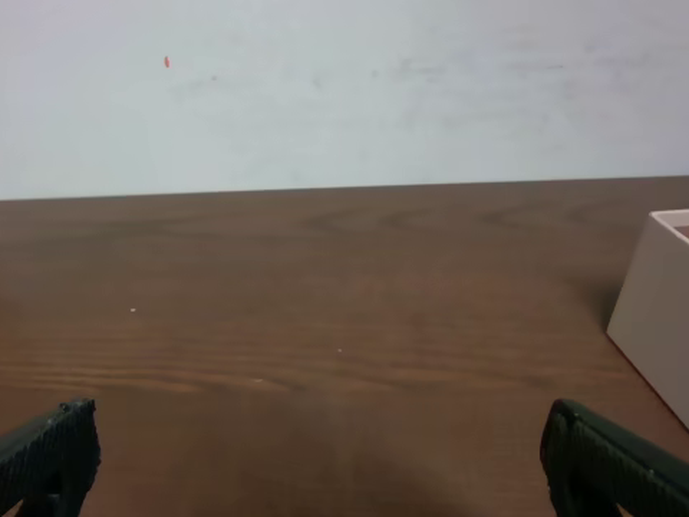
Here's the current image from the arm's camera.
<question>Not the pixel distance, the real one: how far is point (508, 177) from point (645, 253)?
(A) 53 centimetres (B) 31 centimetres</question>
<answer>(B)</answer>
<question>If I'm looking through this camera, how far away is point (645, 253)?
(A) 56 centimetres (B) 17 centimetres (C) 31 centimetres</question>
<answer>(C)</answer>
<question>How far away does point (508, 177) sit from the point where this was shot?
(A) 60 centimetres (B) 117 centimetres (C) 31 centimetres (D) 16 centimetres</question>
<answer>(A)</answer>
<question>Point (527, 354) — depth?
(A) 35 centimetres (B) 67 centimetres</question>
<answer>(A)</answer>
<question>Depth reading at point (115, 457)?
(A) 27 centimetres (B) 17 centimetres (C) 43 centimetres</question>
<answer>(A)</answer>
